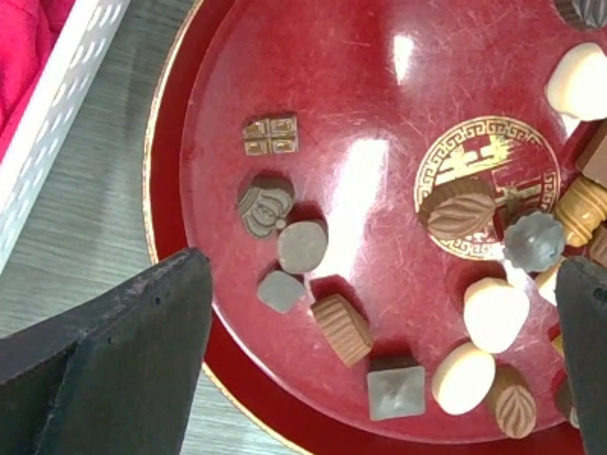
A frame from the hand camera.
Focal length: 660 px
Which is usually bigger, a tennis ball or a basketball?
A basketball is usually much bigger than a tennis ball.
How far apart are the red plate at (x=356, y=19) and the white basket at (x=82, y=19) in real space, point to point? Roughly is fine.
0.12 m
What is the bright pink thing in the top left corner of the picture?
It looks like a piece of bright pink fabric.
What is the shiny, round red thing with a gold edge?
A red tray or plate
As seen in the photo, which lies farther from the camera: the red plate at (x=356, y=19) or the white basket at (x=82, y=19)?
the red plate
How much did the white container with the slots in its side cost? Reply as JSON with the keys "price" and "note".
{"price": null, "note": "The photo doesn't show what the container cost, so I can't tell."}
